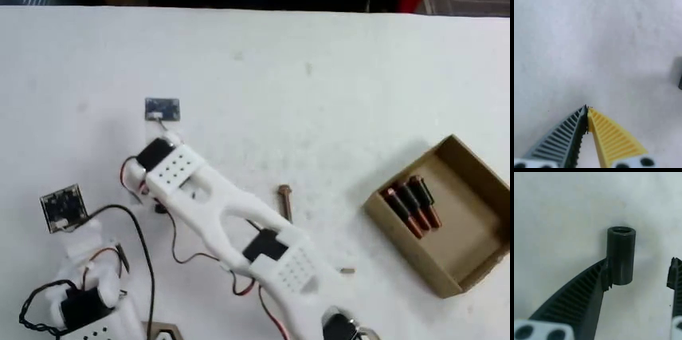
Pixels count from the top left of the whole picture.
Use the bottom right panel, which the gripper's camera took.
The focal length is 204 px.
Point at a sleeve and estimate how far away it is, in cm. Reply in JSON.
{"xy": [622, 255], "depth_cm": 12.6}
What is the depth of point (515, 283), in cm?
17.4
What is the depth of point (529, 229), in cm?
15.7
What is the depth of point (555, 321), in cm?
8.2
